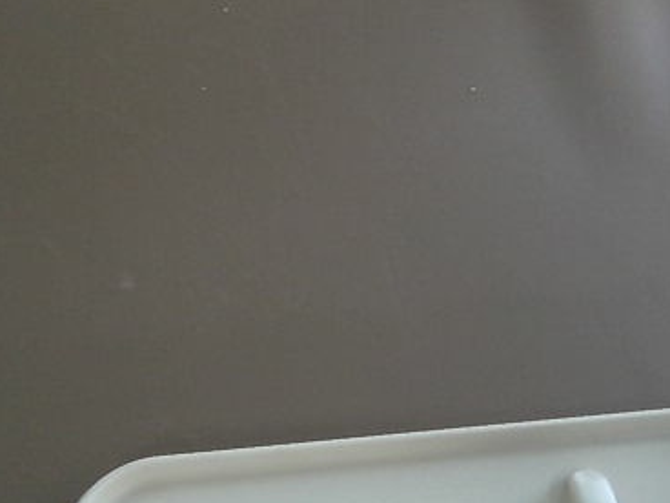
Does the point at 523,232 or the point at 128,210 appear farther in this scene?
the point at 523,232

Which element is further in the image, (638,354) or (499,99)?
(499,99)

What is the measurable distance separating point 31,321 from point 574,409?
232mm

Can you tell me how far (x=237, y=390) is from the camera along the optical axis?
0.35 meters

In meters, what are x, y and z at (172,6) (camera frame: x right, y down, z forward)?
(-0.074, -0.112, 0.413)

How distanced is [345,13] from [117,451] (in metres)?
0.23

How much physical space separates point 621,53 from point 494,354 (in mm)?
186

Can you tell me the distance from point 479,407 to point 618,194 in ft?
0.44

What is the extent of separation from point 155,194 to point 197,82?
5.8cm

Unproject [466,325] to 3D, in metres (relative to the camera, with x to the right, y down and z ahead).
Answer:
(0.059, 0.033, 0.377)

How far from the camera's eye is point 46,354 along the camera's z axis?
1.134 ft

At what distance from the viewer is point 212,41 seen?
409mm

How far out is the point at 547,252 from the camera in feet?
1.30

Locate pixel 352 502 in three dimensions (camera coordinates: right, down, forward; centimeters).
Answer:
(0.7, 10.2, 33.9)

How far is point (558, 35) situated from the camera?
444 millimetres

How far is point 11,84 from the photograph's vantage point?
38.6 cm

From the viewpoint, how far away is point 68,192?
372mm

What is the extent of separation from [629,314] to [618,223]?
0.05 metres

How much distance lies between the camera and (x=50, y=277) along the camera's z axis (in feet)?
1.17

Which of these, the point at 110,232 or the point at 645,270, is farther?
the point at 645,270

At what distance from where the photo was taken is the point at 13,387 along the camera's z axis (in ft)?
1.11
